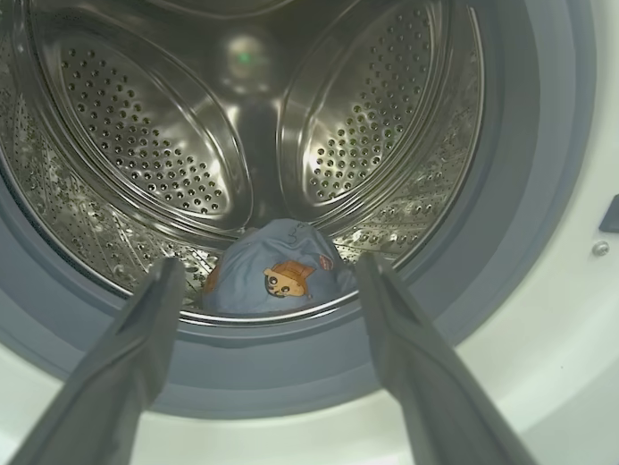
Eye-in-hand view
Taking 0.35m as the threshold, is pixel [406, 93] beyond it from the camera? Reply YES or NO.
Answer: YES
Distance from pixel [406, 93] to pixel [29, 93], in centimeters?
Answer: 43.5cm
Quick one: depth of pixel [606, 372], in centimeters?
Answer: 27.1cm
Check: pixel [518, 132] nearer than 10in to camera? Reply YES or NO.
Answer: YES
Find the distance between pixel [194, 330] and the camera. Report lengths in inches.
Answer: 12.7in
